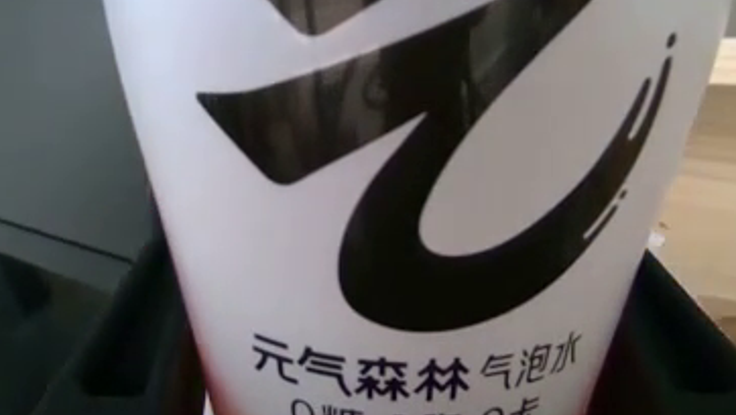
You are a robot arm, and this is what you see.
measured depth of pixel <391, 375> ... 3 in
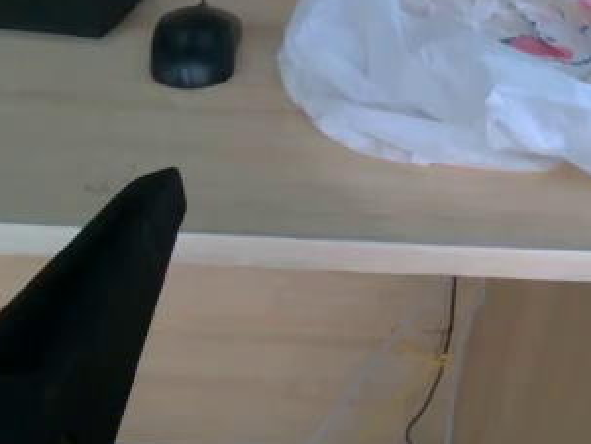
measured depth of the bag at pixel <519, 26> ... 19 in
